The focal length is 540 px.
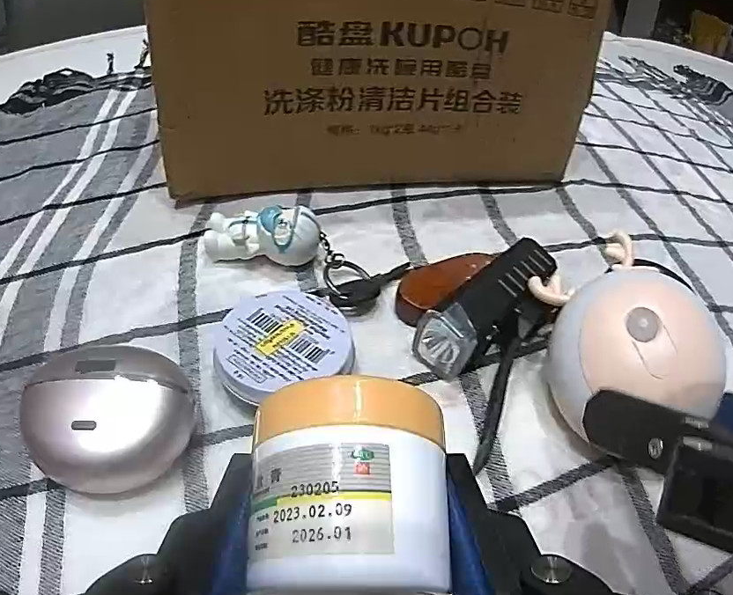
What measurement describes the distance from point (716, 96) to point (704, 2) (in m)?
2.637

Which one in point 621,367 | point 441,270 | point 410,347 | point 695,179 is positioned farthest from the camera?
point 695,179

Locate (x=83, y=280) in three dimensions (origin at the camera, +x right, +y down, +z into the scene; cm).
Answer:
(-13.2, -1.0, 22.8)

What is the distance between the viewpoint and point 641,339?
0.537 feet

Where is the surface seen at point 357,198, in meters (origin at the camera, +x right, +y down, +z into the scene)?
(-0.005, -0.053, 0.288)

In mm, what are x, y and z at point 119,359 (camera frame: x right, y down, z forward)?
(-80, 19, 163)

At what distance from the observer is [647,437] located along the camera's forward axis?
13.4cm

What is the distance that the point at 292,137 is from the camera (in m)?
0.260

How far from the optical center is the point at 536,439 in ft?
0.606

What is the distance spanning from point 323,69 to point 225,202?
8.9cm

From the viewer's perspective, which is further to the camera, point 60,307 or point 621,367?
point 60,307

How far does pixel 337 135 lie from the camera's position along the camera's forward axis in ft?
0.867

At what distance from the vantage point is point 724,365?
0.149 metres

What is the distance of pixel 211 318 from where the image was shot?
0.217 metres

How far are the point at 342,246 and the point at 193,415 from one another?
0.393 ft

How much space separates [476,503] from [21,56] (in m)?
0.687

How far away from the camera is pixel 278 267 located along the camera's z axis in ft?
0.796

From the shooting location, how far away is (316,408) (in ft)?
0.315

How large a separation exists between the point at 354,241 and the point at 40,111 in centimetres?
30.8

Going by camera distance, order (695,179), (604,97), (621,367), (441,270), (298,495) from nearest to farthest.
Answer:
(298,495) < (621,367) < (441,270) < (695,179) < (604,97)

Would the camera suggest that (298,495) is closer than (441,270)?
Yes

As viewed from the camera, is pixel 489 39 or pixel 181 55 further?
pixel 489 39

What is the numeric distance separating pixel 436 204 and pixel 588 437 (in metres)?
0.164
